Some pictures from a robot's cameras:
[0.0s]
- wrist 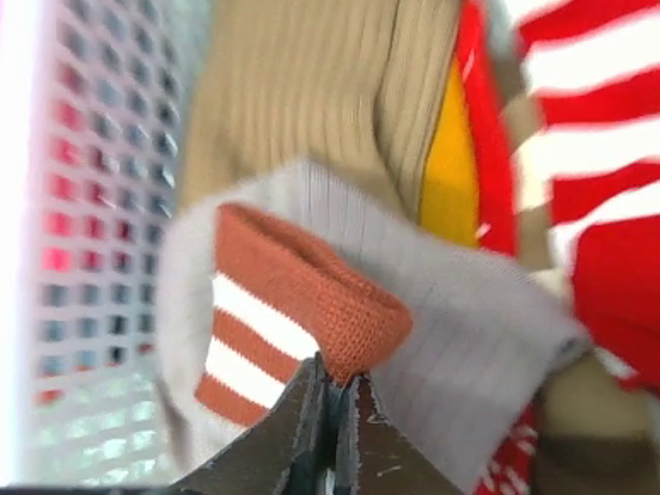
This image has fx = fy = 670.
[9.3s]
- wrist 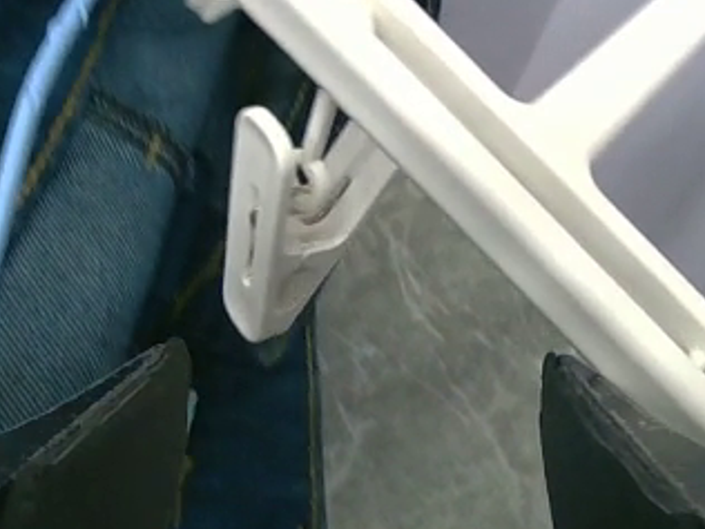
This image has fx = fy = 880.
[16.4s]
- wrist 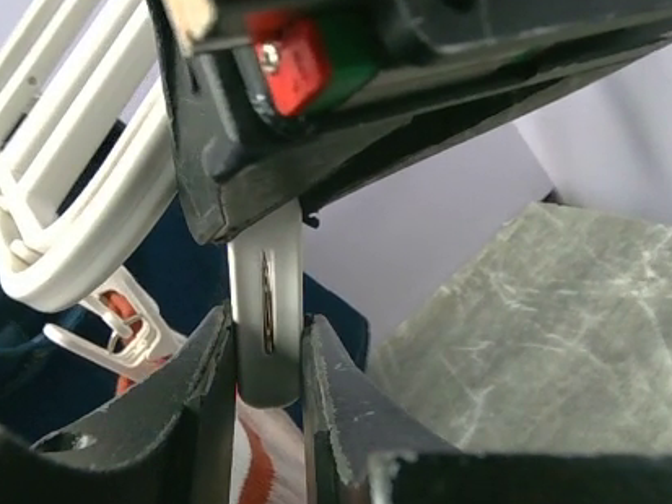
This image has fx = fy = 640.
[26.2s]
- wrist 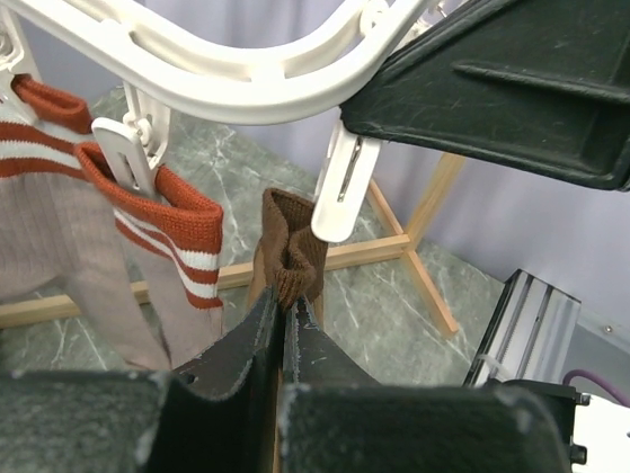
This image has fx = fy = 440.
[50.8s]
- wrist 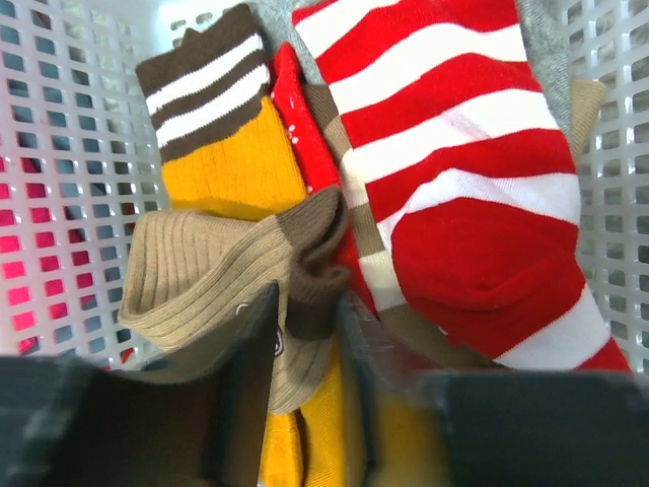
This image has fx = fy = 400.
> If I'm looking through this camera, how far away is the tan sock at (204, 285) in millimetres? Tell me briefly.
The depth of the tan sock at (204, 285) is 158 mm.
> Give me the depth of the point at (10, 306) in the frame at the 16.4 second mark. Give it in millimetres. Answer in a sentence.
In camera coordinates, the point at (10, 306) in the frame at the 16.4 second mark has a depth of 389 mm.
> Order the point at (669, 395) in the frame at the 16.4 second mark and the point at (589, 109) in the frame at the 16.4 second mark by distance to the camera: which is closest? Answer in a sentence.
Looking at the point at (669, 395) in the frame at the 16.4 second mark and the point at (589, 109) in the frame at the 16.4 second mark, what sits nearer the lens is the point at (669, 395) in the frame at the 16.4 second mark.
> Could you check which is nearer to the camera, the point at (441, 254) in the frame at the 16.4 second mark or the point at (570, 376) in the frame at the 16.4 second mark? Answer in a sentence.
Checking the point at (441, 254) in the frame at the 16.4 second mark against the point at (570, 376) in the frame at the 16.4 second mark, the one with less depth is the point at (570, 376) in the frame at the 16.4 second mark.
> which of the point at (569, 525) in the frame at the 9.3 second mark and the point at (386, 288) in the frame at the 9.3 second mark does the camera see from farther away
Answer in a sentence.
Seen from the camera, of the point at (569, 525) in the frame at the 9.3 second mark and the point at (386, 288) in the frame at the 9.3 second mark the further one is the point at (386, 288) in the frame at the 9.3 second mark.
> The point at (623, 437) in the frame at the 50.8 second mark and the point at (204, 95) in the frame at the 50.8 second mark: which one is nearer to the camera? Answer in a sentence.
Comparing how far the point at (623, 437) in the frame at the 50.8 second mark and the point at (204, 95) in the frame at the 50.8 second mark are from the camera, the nearer is the point at (623, 437) in the frame at the 50.8 second mark.
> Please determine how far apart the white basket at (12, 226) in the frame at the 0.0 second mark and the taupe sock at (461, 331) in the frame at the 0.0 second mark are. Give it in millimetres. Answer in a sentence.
The white basket at (12, 226) in the frame at the 0.0 second mark and the taupe sock at (461, 331) in the frame at the 0.0 second mark are 126 mm apart.
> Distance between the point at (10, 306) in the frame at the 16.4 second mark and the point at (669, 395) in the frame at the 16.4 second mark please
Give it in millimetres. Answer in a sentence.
The distance of the point at (10, 306) in the frame at the 16.4 second mark from the point at (669, 395) in the frame at the 16.4 second mark is about 478 mm.
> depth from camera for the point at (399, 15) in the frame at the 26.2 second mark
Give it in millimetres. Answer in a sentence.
The point at (399, 15) in the frame at the 26.2 second mark has a depth from the camera of 128 mm.
